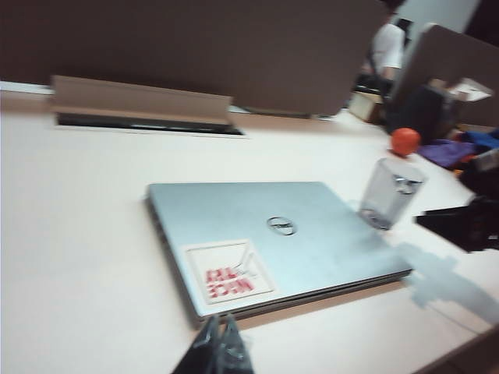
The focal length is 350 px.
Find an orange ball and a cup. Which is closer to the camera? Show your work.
Orange ball: pixel (406, 139), depth ≈ 96.1 cm
Cup: pixel (395, 181), depth ≈ 55.2 cm
Depths: 55.2 < 96.1
Answer: cup
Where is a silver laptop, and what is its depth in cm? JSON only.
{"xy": [255, 248], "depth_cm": 43.3}
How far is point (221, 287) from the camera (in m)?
0.37
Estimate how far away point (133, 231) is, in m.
0.43
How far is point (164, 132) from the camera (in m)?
0.69
